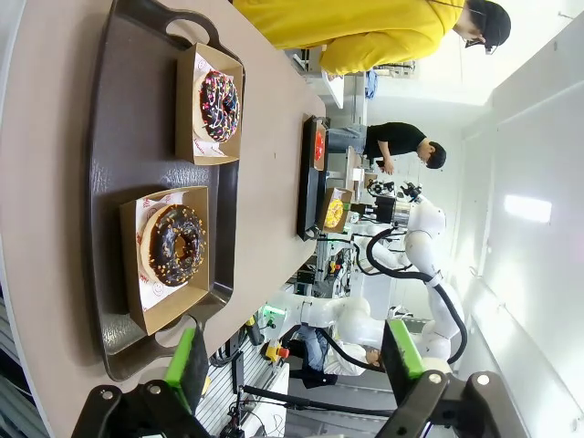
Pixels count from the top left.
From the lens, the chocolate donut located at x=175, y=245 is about 356 mm away.
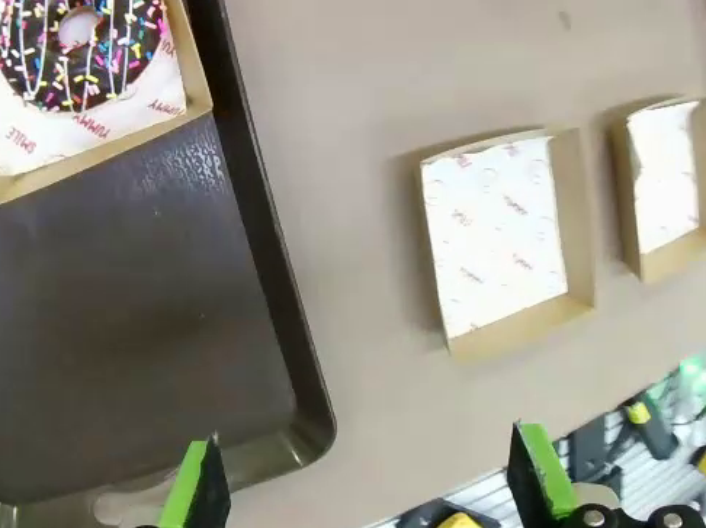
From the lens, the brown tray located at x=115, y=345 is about 302 mm away.
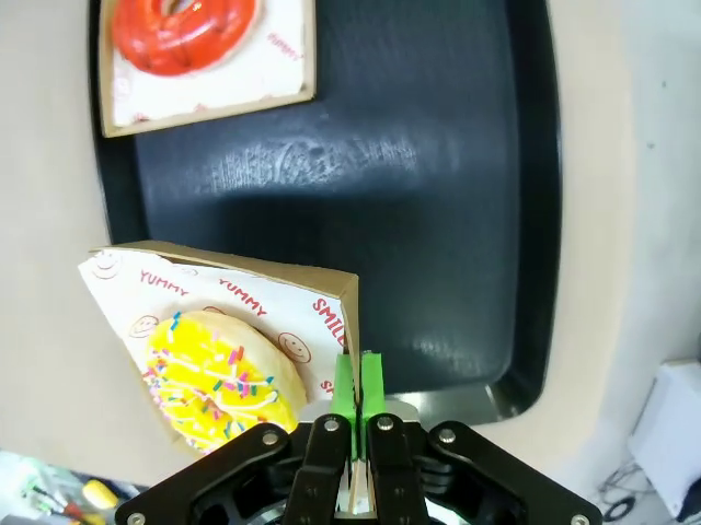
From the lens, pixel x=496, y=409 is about 278 mm away.
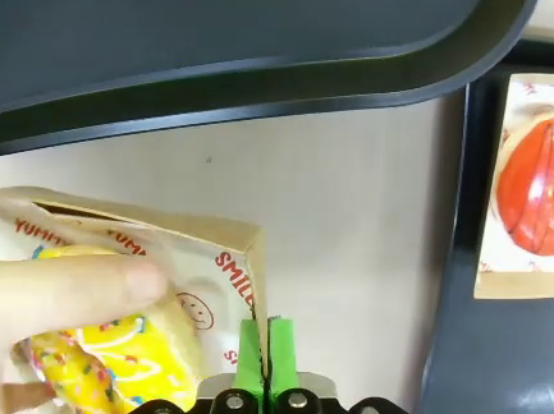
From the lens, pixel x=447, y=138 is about 278 mm away.
